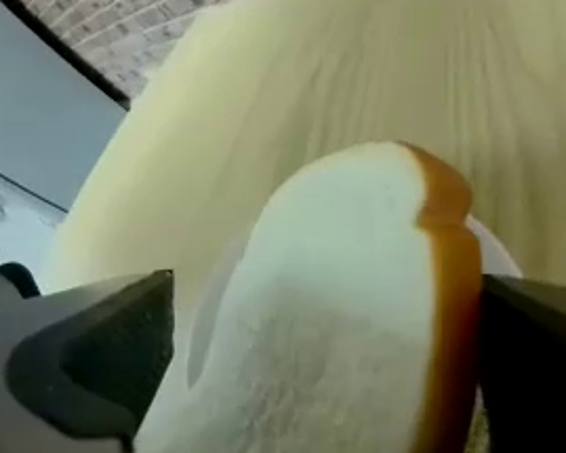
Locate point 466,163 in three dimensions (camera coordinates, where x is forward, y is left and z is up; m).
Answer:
(0.142, -0.091, 0.027)

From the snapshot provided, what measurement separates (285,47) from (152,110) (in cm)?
18.3

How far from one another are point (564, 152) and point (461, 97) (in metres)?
0.064

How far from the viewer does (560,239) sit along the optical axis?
4.34 inches

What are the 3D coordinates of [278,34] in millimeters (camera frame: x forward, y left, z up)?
(271, 7, 184)

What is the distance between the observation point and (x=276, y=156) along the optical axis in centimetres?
21.1

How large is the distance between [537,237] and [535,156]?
4.0cm

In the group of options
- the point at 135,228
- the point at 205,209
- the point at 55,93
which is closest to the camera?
the point at 205,209

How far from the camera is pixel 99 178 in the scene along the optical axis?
0.351 m

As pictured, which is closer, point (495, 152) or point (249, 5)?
point (495, 152)

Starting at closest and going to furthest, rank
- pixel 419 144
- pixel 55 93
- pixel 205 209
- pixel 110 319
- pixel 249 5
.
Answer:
pixel 110 319
pixel 419 144
pixel 205 209
pixel 249 5
pixel 55 93

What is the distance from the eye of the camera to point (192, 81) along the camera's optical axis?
1.061 feet

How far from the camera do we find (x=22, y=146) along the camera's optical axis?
39.58 inches

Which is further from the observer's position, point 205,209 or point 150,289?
point 205,209

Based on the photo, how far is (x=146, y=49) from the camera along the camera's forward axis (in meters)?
0.902

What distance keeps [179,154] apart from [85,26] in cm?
105.4

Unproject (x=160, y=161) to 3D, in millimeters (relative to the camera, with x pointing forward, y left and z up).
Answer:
(290, 116, 57)

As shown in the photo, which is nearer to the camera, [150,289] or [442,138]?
[150,289]

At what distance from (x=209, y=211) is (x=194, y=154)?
0.065m

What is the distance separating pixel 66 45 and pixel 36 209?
685 millimetres

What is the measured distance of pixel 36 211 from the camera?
1.102 meters

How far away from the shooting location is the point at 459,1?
0.172m

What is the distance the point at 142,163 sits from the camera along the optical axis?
309 millimetres
